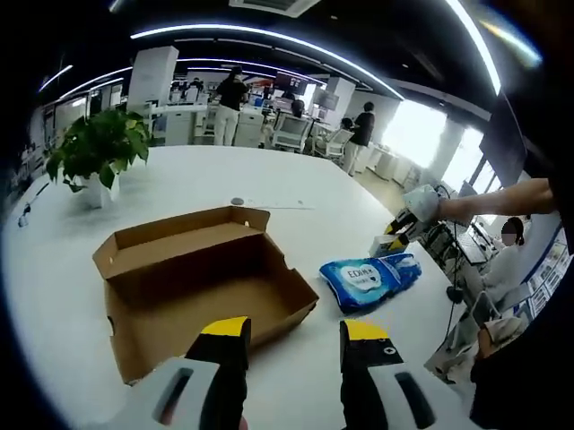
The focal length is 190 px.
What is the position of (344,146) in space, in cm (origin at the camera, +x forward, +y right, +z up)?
(289.3, 83.7, 144.9)

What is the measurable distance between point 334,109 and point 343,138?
0.92 meters

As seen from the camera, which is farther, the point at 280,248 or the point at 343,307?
the point at 280,248

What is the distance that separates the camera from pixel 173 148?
75.5cm

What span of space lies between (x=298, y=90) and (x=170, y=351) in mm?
3472

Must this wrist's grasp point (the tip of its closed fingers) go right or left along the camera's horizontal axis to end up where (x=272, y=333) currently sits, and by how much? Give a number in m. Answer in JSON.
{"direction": "left", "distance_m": 0.029}

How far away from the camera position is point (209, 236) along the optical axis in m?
0.33

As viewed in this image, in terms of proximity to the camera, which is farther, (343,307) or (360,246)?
(360,246)

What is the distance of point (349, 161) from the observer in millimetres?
2997

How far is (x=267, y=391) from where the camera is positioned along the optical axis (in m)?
0.20

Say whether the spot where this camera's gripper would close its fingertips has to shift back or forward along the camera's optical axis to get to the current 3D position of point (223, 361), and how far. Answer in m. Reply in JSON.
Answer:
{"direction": "back", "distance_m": 0.063}

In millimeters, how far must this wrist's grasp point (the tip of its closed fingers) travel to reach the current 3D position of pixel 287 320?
121

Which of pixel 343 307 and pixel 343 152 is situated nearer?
pixel 343 307

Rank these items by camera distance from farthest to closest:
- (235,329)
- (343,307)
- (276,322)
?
(343,307), (276,322), (235,329)

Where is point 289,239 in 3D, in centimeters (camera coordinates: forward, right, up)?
(47.8, -1.6, -2.0)

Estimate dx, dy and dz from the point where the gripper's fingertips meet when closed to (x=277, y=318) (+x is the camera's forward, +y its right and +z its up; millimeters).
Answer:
(178, -28, -100)

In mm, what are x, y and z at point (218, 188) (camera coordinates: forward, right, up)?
(569, -251, 141)

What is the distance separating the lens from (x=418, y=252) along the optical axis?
2.059 ft

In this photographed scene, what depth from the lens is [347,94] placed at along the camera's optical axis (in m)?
4.16

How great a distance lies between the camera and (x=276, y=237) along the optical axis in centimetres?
46.9

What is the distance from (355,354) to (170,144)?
3.30m

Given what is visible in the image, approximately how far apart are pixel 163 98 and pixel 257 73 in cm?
307.7

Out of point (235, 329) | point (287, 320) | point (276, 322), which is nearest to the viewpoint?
point (235, 329)

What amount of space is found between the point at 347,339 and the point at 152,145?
3.64m

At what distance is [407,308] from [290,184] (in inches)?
23.40

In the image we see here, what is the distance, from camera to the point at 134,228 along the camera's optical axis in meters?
0.28

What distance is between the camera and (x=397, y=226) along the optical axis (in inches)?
17.66
